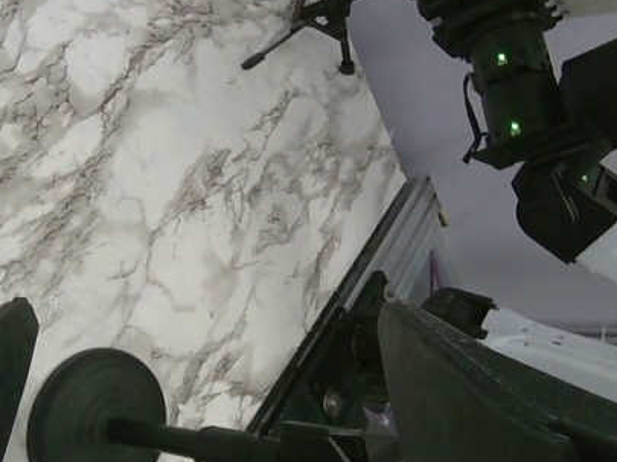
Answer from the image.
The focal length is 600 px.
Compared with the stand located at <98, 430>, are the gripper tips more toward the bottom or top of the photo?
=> Top.
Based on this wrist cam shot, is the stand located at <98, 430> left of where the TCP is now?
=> Yes.
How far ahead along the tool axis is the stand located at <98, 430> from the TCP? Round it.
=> Around 8 cm.
